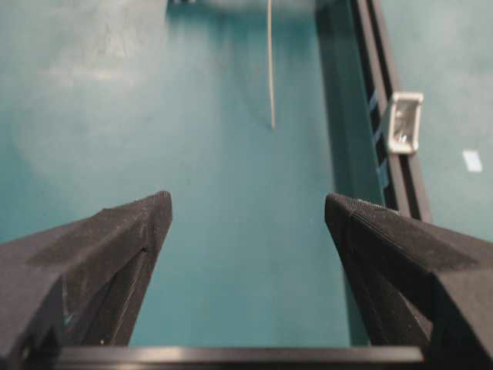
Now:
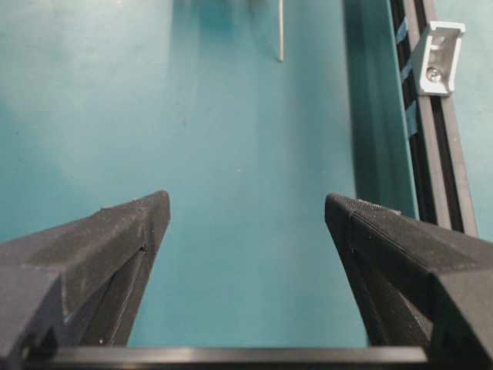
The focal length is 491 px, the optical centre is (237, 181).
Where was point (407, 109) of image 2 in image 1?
[380, 166]
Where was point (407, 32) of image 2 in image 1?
[377, 102]
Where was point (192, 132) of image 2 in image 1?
[195, 189]
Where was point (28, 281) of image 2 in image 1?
on the gripper
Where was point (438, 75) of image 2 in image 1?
[404, 137]
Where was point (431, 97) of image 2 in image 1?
[400, 155]
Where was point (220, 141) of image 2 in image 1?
[219, 196]
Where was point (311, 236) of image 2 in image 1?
[300, 277]
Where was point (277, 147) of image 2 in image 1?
[269, 201]
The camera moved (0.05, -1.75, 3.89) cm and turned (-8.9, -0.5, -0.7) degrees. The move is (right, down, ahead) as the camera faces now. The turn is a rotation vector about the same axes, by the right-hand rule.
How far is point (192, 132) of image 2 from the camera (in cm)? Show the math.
Same point in image 1: (195, 189)
Lens distortion: small
Corrected for the turn = (195, 189) rotated by (8.9, 0.5, 0.7) degrees = (199, 112)
Parallax in y = 112 − 132 = -20 px
Pixels from centre = 112 − 181 = -69 px
Depth = (focal length × move down − pixels from centre × move ahead) / parallax = (491 × (-1.75) − (-69) × 3.89) / (-20) = (-859.25 − (-268.41)) / (-20) = -590.84 / (-20) = 29.5 cm
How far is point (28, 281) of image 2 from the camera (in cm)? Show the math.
Same point in image 1: it moves with the camera, so can't triangulate
Depth by eye ≈ 9.2 cm
